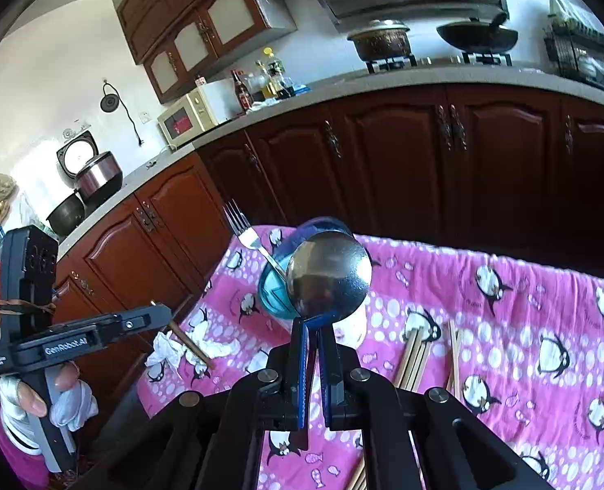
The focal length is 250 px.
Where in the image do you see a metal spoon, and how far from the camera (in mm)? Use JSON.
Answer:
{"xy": [328, 274], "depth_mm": 104}

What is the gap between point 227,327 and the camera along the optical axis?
41.3 centimetres

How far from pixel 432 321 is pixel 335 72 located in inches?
53.30

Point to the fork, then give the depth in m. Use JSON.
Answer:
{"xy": [243, 229], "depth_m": 0.302}

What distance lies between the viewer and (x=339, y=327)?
0.255 m

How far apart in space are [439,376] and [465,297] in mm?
105

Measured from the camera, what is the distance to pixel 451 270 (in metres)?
0.284

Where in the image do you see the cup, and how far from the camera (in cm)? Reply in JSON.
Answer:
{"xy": [273, 295], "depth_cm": 29.7}

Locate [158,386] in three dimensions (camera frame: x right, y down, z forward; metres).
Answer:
(-0.258, 0.245, 0.342)

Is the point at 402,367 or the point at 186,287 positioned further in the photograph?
the point at 186,287

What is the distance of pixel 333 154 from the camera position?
902 millimetres

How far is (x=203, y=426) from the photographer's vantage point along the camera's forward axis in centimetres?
5.7

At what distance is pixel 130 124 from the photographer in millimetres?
1291

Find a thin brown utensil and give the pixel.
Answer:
(189, 344)

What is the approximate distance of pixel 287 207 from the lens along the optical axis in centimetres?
120.6

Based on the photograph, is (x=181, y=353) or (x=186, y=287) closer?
(x=181, y=353)

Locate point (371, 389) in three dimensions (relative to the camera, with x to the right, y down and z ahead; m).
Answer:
(0.022, 0.046, 0.068)

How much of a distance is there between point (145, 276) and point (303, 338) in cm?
120.2

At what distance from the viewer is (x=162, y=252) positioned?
110.8 cm

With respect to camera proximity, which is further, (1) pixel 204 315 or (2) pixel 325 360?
(1) pixel 204 315

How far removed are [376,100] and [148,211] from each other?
41.94 inches
